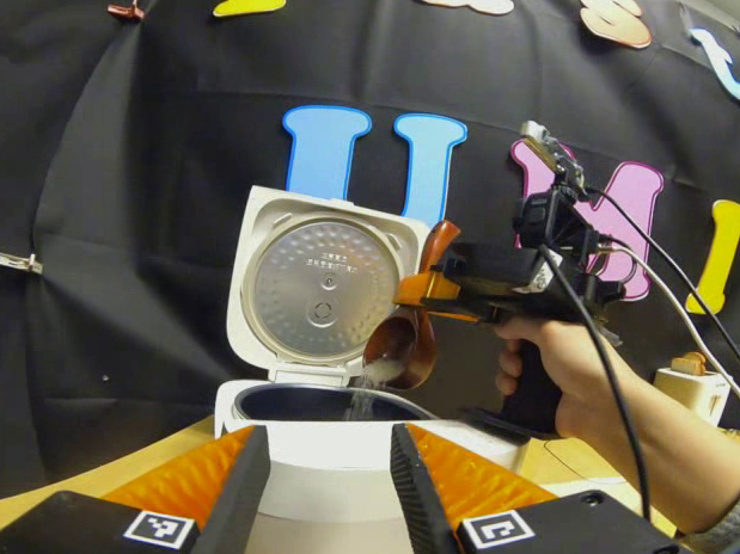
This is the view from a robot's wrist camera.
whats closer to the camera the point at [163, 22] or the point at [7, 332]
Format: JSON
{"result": "point at [7, 332]"}
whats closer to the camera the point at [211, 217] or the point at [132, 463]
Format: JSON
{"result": "point at [132, 463]"}
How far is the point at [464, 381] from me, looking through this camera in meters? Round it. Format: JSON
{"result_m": 0.70}
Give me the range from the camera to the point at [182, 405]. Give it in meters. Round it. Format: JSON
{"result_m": 0.69}
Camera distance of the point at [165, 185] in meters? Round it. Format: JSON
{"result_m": 0.66}
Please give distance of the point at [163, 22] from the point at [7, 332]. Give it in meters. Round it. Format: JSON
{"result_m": 0.87}
